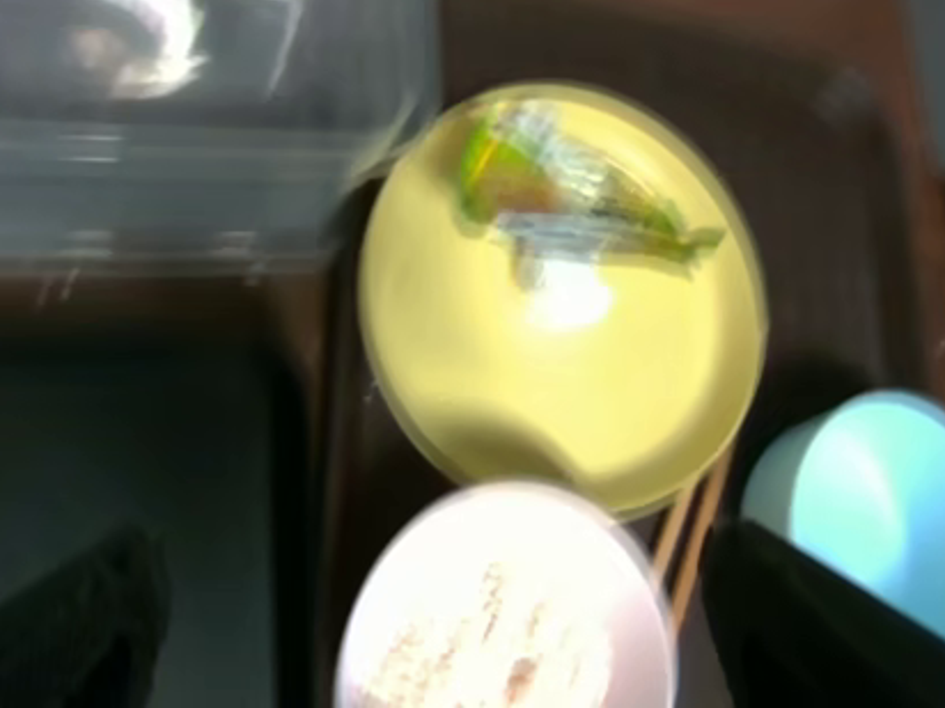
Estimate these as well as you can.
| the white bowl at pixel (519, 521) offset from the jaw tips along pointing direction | 142 mm |
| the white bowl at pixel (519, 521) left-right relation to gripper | Right |
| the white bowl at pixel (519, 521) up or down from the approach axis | Down |
